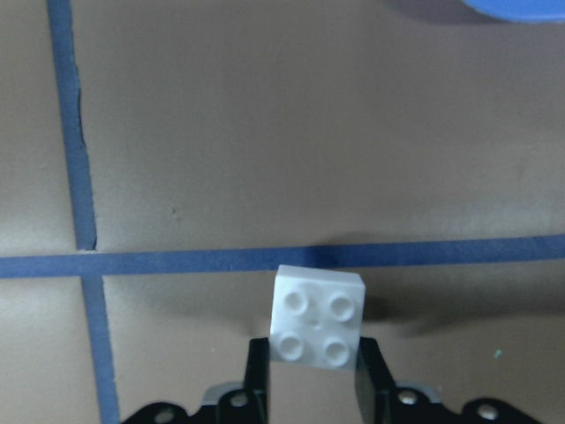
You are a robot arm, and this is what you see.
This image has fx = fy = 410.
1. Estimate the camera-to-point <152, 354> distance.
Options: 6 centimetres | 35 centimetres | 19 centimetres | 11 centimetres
19 centimetres
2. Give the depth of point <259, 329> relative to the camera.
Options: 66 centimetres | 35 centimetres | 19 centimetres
19 centimetres
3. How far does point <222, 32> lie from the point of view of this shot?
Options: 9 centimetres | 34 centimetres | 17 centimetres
17 centimetres
